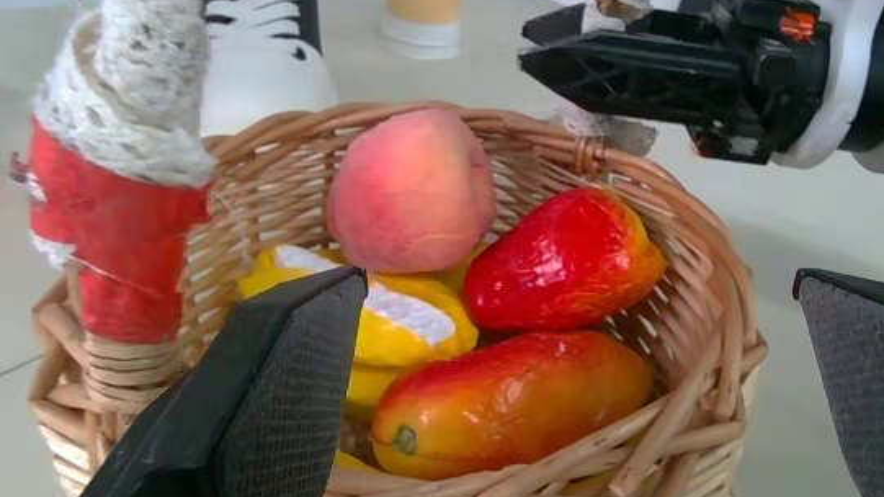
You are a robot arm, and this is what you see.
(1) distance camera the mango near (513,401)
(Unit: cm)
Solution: 18.8 centimetres
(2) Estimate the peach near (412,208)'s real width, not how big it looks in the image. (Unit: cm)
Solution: 5.9 centimetres
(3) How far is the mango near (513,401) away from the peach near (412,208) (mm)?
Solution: 76 millimetres
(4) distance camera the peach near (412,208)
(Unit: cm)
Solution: 22.3 centimetres
